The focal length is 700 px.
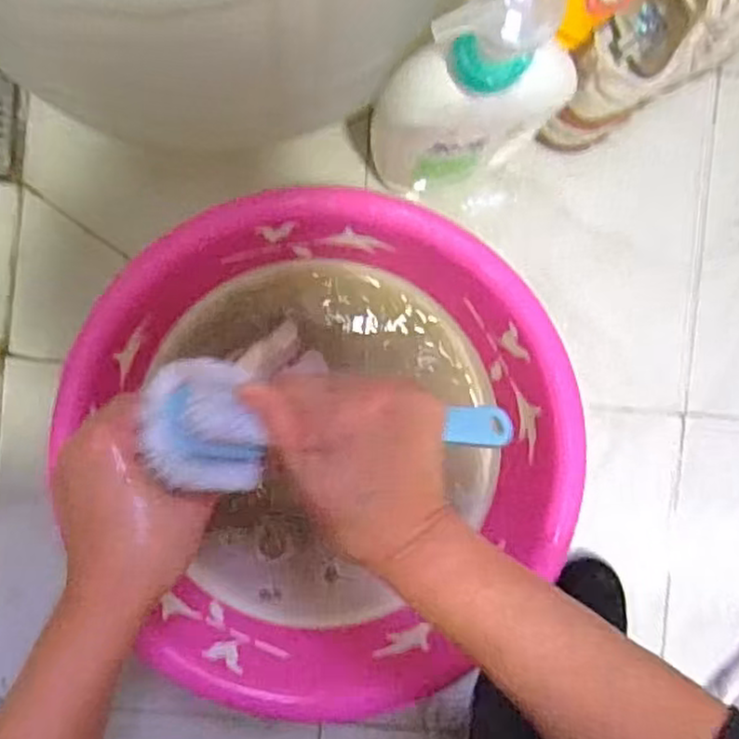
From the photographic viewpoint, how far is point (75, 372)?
462 mm

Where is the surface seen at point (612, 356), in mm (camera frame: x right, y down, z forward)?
(213, -11, 636)

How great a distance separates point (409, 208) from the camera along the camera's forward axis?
19.29 inches

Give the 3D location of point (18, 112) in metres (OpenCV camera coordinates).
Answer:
(-0.306, -0.224, 0.595)

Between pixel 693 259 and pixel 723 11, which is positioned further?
pixel 693 259

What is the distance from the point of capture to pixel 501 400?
56.0cm

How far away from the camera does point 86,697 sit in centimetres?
29.7

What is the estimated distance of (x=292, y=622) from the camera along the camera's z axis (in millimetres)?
567

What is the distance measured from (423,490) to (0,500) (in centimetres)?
42.2

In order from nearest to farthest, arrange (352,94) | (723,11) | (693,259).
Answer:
(352,94)
(723,11)
(693,259)

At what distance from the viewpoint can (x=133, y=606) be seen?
0.316m

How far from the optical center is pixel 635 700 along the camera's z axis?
11.99 inches

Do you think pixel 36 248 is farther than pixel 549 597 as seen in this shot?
Yes

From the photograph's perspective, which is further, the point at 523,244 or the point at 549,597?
the point at 523,244

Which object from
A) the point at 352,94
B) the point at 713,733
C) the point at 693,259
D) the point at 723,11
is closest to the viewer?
the point at 713,733

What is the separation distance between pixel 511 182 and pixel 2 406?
0.481 m

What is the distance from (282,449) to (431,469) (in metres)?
0.077

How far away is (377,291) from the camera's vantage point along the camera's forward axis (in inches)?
22.46

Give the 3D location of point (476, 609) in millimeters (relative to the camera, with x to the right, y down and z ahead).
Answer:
(50, 112, 332)

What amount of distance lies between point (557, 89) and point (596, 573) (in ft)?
1.299

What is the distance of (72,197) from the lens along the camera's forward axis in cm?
59.3

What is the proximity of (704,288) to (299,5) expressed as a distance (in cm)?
46.7

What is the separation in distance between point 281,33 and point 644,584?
543mm
